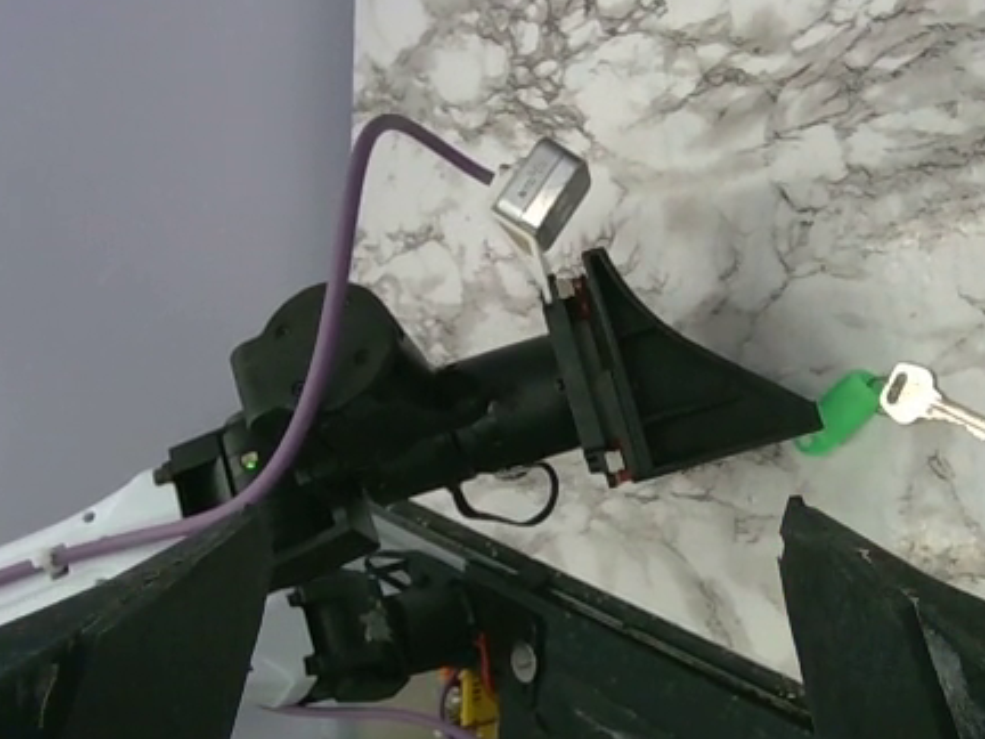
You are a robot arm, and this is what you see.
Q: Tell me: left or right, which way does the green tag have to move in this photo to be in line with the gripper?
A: Left.
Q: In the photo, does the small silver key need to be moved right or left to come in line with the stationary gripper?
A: Left.
